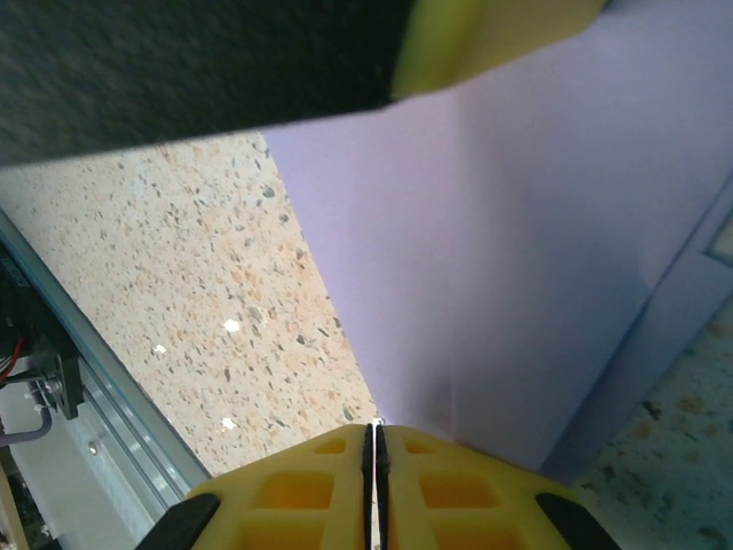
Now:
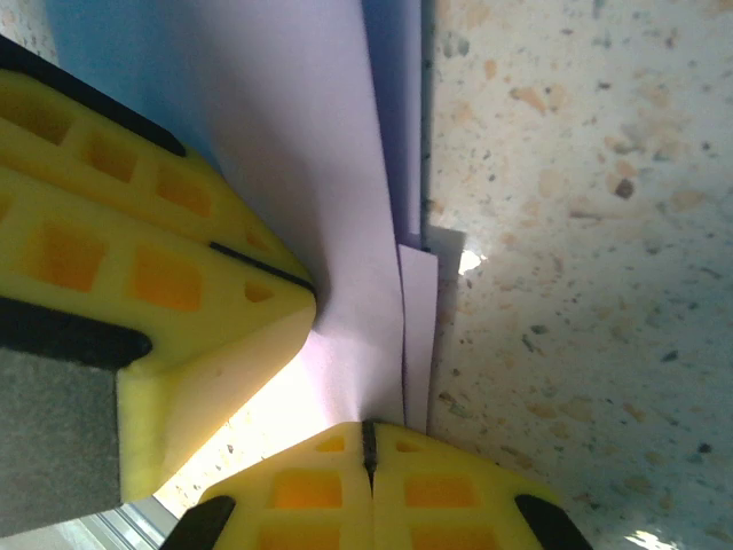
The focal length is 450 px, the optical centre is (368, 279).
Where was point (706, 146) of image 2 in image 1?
out of view
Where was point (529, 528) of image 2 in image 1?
on the gripper
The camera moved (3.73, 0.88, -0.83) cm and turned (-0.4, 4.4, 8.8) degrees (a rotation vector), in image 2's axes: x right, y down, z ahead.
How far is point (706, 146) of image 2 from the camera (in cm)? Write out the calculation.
Same point in image 1: out of view, so can't triangulate
Estimated depth ≈ 4.7 cm
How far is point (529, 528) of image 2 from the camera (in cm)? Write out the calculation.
Same point in image 1: it moves with the camera, so can't triangulate
Estimated depth ≈ 5.5 cm
